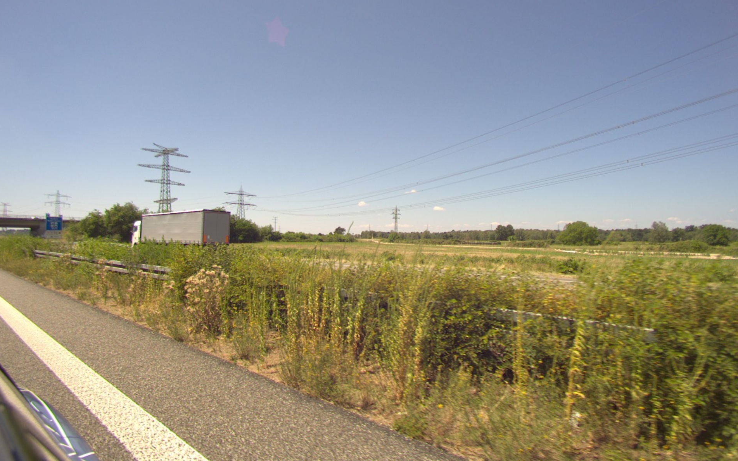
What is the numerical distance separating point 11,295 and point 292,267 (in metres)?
8.80

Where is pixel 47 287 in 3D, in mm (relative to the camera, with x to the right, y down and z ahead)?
(-9487, 1634, 11234)

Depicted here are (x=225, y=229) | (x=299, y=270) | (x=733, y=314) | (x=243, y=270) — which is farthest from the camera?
(x=225, y=229)

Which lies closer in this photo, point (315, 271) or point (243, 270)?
point (315, 271)

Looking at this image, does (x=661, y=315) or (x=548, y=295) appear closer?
(x=661, y=315)

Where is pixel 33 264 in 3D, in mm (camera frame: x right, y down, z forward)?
(-13775, 1350, 15644)

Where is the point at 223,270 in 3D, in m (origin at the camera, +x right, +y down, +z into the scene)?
(-2.57, 0.68, 6.78)

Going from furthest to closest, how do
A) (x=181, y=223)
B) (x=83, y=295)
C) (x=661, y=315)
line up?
(x=181, y=223)
(x=83, y=295)
(x=661, y=315)

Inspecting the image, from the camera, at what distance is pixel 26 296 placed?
942cm

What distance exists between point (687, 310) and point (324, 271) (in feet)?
14.8

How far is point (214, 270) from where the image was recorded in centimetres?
688

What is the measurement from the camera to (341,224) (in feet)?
13.9

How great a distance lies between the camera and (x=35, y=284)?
39.6 ft

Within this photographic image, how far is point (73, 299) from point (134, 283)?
128 centimetres

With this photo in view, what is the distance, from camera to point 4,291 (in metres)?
10.2

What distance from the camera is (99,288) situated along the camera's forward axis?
412 inches

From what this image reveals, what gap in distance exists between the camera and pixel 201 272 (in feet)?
23.8

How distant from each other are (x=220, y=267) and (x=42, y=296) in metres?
6.00

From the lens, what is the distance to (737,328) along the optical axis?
2.59 m

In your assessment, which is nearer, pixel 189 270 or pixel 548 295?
pixel 548 295

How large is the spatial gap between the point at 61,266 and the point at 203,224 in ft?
66.1

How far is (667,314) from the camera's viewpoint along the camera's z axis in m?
3.00

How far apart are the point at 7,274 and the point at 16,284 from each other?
15.5ft
